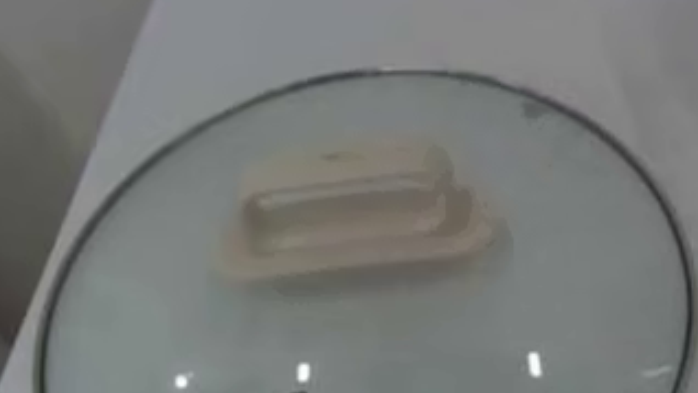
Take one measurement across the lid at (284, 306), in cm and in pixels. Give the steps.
Actual size ≈ 28.2 cm
Endpoints: (37, 349), (680, 238)
Apparent size = sqrt((680 - 37)^2 + (349 - 238)^2) = 653 px
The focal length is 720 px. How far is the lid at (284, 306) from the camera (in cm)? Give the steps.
Distance from the camera = focal length * actual size / apparent size = 720 * 28.2 / 653 = 31.1 cm
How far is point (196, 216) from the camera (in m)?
0.350
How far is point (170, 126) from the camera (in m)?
0.406
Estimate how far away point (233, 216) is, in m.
0.289
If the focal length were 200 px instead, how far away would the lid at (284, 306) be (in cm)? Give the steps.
Distance from the camera = focal length * actual size / apparent size = 200 * 28.2 / 653 = 8.6 cm
